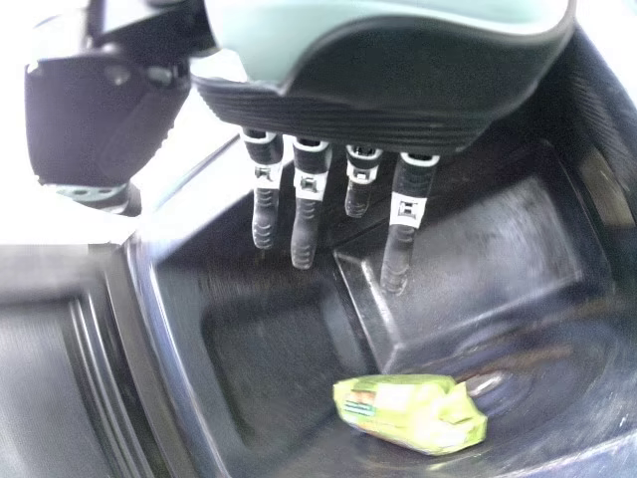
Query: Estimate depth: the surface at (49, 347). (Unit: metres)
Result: 0.185 m
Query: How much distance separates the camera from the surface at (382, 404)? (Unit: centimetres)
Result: 23.3 cm
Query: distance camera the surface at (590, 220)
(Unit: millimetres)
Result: 314 mm
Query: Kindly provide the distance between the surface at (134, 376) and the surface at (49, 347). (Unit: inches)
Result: 2.5 in
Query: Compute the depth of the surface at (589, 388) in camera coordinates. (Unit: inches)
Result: 6.3 in
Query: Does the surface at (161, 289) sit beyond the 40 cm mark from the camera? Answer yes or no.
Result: no
